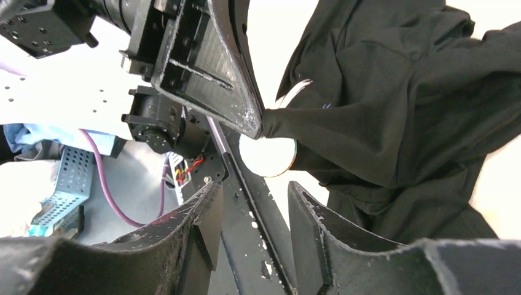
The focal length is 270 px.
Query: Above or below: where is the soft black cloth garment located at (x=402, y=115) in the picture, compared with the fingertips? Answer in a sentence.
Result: The soft black cloth garment located at (x=402, y=115) appears above the fingertips in the picture.
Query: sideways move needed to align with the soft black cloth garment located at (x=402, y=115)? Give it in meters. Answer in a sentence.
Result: Seen from the wrist camera, the soft black cloth garment located at (x=402, y=115) is offset from the fingertips by 0.126 m right.
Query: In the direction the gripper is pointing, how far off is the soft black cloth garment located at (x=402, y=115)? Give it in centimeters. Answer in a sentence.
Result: The forward distance from the fingertips along the approach axis to the soft black cloth garment located at (x=402, y=115) is 8.8 cm.
